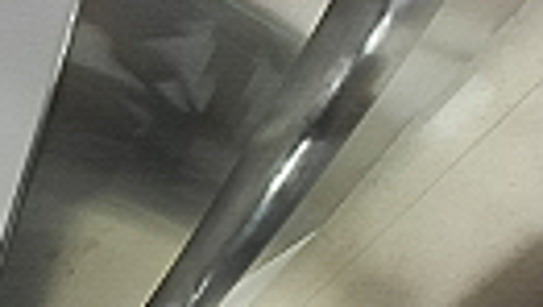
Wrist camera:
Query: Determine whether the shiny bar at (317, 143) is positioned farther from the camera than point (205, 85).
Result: no
